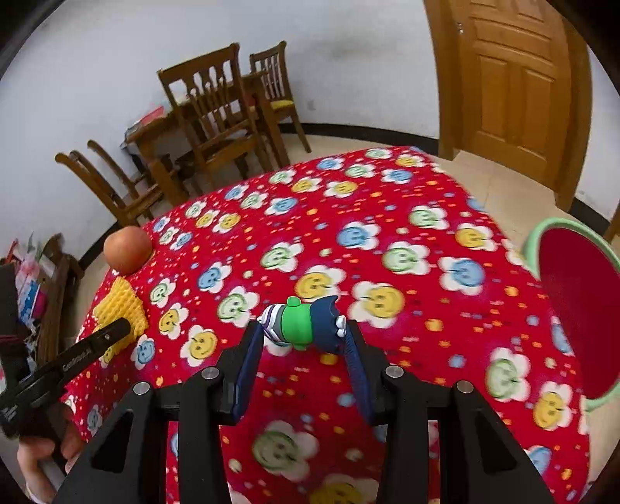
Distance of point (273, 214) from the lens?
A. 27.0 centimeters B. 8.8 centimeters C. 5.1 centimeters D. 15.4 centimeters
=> A
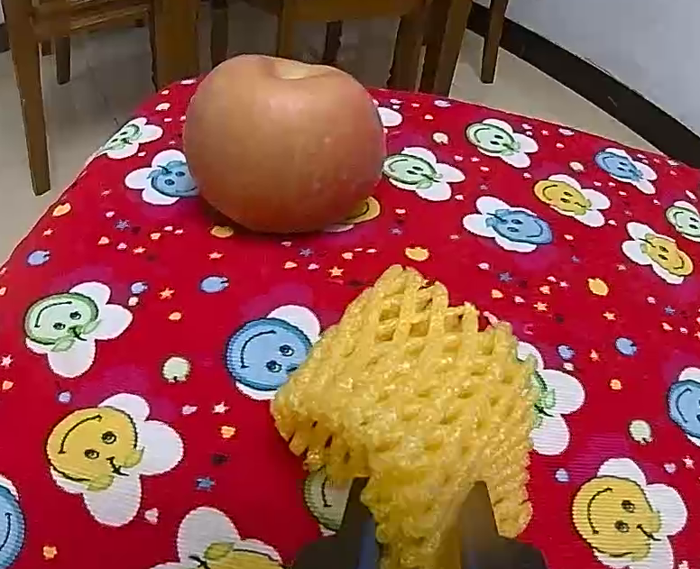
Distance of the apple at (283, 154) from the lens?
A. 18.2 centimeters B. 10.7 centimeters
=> A
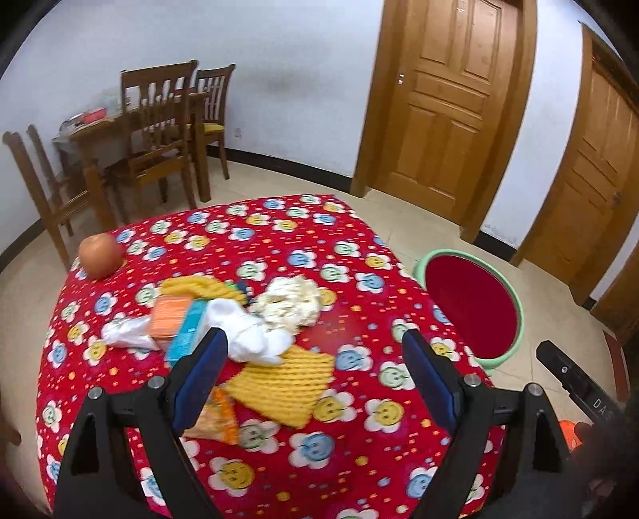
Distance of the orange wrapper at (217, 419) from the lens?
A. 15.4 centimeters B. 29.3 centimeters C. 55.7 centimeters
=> A
